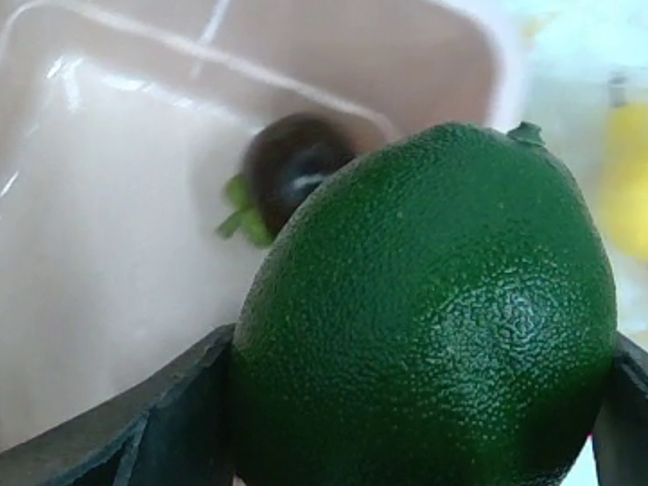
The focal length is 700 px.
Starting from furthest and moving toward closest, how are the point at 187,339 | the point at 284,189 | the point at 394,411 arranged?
the point at 187,339, the point at 284,189, the point at 394,411

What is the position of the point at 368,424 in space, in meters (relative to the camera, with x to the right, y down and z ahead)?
(0.007, 0.027, 0.104)

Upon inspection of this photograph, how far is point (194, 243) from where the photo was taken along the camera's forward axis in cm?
35.9

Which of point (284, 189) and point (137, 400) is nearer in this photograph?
point (137, 400)

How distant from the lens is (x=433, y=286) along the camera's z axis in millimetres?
104

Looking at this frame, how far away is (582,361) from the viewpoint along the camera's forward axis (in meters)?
0.110

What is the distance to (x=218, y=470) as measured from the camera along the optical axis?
0.413 ft

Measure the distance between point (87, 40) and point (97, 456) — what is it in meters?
0.310

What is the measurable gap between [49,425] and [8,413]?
1.8 centimetres

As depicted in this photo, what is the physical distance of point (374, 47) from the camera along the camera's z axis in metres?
0.289

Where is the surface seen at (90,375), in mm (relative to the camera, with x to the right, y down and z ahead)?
(-107, 62, 339)

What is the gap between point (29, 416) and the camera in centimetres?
33.1

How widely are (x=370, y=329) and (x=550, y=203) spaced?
0.123 feet

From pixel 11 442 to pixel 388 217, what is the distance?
0.279 meters

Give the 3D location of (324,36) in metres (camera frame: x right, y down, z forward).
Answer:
(0.001, -0.086, 0.295)

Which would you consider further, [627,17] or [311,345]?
[627,17]

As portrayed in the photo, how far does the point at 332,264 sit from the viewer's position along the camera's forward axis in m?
0.112

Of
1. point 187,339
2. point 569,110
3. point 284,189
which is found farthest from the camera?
point 569,110

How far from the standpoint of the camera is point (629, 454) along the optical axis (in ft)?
0.354

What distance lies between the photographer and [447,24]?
256 millimetres

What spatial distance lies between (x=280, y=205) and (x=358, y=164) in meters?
0.192

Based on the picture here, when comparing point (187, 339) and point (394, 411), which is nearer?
point (394, 411)
